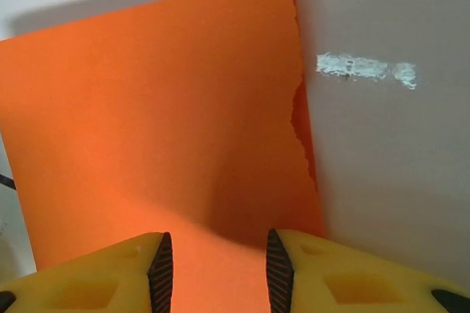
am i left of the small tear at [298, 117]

yes

